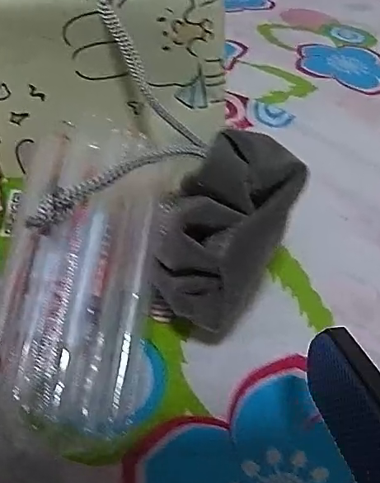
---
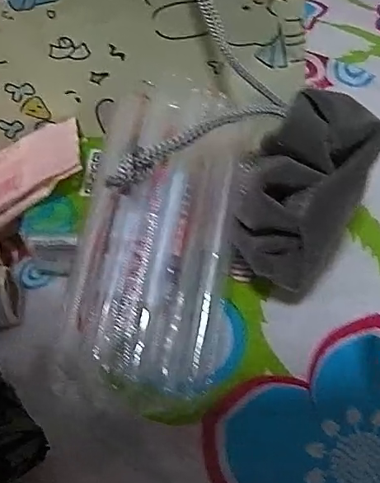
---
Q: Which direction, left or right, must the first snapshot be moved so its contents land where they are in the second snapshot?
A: right
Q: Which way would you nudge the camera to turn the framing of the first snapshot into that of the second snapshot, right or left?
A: left
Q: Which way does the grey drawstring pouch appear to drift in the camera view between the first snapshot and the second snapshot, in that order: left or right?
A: right
